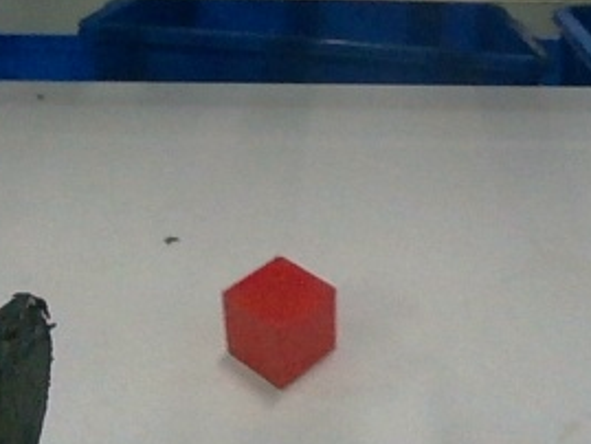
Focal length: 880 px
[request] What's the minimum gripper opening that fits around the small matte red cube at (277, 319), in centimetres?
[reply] 5.0 centimetres.
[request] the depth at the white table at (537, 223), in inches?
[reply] 18.7 inches.
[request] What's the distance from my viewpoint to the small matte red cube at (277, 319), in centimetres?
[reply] 35.8 centimetres.
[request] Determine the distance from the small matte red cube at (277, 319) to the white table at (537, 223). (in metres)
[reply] 0.178 metres.
